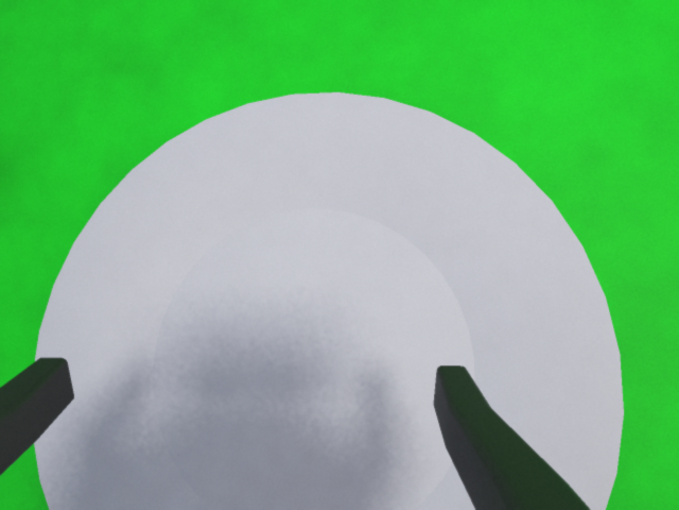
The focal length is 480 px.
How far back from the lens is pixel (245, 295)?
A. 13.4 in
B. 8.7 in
B
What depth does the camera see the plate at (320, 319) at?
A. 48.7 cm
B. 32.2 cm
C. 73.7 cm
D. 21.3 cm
D
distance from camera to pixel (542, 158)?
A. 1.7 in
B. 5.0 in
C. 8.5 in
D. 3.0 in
C
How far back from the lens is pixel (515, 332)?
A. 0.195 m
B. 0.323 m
A
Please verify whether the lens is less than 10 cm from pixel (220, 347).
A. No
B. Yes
A
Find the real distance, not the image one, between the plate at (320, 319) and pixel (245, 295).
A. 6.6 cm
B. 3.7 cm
B
